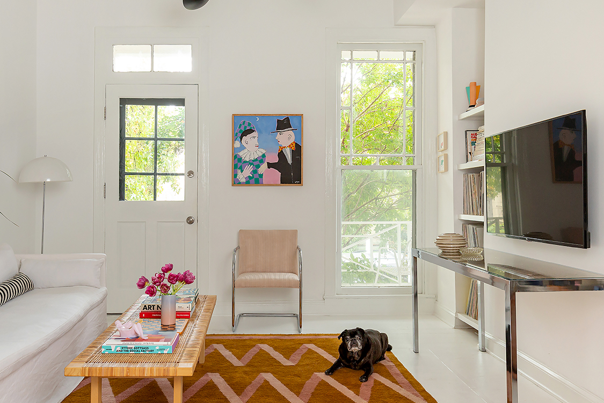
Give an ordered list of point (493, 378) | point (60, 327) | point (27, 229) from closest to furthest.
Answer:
point (60, 327) < point (493, 378) < point (27, 229)

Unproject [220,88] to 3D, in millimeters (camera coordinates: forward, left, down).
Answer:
(4339, 731, -1011)

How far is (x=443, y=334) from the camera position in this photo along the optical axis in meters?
3.91

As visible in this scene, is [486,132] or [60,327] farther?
[486,132]

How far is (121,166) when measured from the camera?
429cm

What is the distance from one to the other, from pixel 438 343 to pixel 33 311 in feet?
8.86

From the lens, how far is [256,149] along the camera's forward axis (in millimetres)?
4346

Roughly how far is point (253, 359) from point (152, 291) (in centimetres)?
103

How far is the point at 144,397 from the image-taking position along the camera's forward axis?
2.49m

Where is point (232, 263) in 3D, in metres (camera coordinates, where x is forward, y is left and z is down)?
(4.24, 0.61, 0.54)

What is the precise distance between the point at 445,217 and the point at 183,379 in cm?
260

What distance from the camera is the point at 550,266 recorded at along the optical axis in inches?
98.4

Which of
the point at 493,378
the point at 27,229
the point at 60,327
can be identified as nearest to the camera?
the point at 60,327

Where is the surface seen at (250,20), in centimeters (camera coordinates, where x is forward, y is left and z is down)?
(436, 46, -163)

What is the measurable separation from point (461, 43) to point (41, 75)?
3.62 m

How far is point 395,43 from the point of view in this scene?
4.55 meters

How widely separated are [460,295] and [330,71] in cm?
220

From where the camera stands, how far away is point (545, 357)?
111 inches

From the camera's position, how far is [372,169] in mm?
4532

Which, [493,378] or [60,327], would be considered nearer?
[60,327]

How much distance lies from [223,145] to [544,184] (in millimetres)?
2646

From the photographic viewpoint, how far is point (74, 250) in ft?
13.9

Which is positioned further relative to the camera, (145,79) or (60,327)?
(145,79)
